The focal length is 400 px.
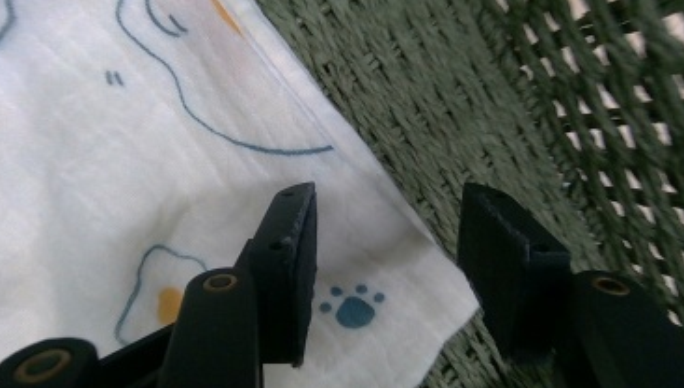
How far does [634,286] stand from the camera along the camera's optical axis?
0.212ft

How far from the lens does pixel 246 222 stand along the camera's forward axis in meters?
0.121

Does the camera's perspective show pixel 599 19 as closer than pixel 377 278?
Yes

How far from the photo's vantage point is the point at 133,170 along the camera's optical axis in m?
0.119

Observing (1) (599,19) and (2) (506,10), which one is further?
(2) (506,10)

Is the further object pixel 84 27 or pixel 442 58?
pixel 442 58

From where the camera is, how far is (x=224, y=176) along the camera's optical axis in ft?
0.406

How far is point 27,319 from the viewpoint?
11.3 cm

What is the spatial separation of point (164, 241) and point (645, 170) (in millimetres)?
145

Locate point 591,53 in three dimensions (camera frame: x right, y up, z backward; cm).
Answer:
(6.9, 3.9, -10.9)

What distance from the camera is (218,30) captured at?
122 millimetres

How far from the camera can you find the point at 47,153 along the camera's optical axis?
115mm

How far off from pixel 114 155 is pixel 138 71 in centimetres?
2.5

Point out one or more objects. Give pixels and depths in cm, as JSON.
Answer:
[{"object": "cloth", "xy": [99, 198], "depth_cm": 11.7}, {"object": "basket wall", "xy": [535, 97], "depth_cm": 14.0}]

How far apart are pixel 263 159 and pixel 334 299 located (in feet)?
0.168

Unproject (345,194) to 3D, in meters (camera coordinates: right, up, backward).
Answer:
(0.001, 0.000, -0.132)

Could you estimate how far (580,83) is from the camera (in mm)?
118

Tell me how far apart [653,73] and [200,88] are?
0.400 ft
